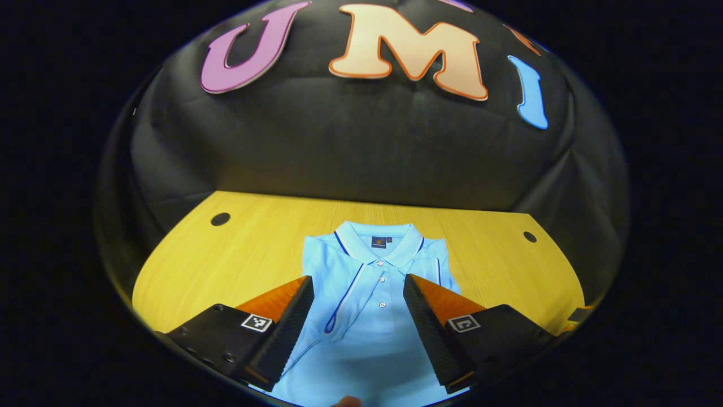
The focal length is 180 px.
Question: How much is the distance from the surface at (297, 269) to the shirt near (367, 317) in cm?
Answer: 13.5

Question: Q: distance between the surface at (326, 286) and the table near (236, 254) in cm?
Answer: 17.9

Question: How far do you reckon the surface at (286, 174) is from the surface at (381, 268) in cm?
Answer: 30.7

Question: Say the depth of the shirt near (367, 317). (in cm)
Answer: 18.9

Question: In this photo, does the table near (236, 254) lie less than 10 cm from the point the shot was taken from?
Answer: No

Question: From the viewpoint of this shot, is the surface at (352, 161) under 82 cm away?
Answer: Yes

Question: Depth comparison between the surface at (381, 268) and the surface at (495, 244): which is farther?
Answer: surface at (495, 244)

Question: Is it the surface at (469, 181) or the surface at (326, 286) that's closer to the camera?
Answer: surface at (326, 286)

